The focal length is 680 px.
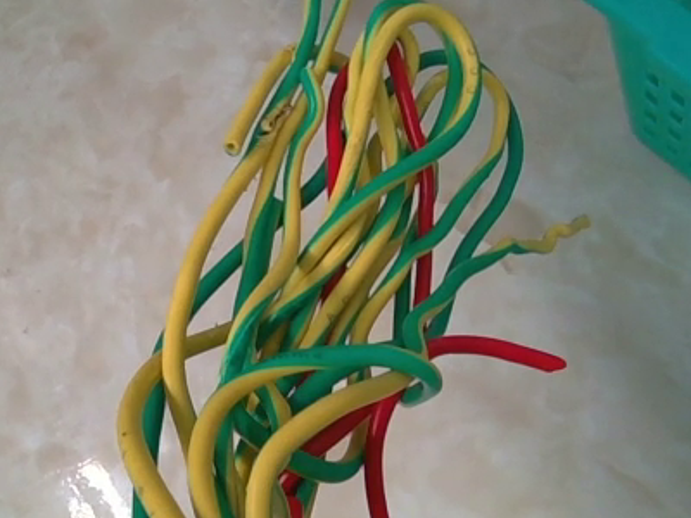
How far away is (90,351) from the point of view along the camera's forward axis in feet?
0.979

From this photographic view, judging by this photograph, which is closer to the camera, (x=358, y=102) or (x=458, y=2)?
(x=358, y=102)

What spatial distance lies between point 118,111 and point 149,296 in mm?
113

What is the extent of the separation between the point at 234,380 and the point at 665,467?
20.6 centimetres

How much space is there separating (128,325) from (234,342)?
0.226 meters

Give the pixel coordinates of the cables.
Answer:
[329,301]

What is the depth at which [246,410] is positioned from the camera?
8.6cm

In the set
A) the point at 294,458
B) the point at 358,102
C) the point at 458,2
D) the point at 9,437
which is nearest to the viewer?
the point at 294,458

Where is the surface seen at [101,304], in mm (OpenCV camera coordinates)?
(-114, 21, 308)

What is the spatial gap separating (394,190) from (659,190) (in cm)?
21.0

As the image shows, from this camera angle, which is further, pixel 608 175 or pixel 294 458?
pixel 608 175

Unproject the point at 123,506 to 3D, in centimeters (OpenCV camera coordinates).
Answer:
(-9.1, 10.2, 26.5)

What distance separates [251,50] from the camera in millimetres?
356

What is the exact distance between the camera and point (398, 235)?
10.7 centimetres

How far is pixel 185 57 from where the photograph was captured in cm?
36.3

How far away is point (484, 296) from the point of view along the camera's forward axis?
276 millimetres

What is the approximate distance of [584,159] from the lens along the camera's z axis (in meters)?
0.294

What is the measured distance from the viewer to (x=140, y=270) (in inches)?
12.27
